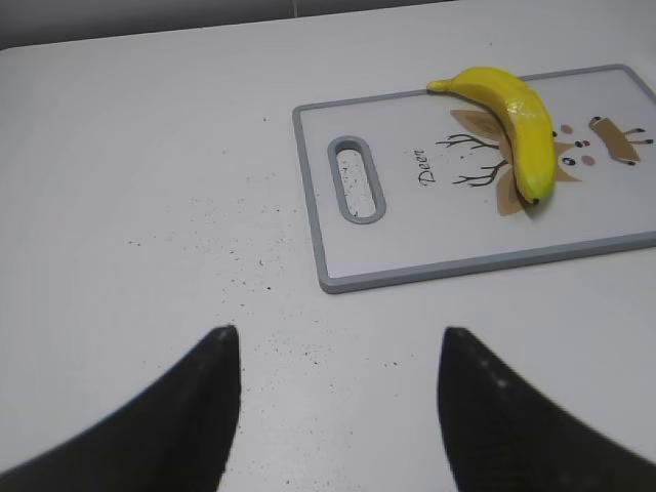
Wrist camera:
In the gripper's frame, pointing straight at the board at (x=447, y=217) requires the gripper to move down.
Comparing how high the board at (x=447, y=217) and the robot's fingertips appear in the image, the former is higher.
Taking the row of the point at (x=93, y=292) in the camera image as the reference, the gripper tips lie below it.
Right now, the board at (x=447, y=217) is 33.0 cm from the gripper tips.
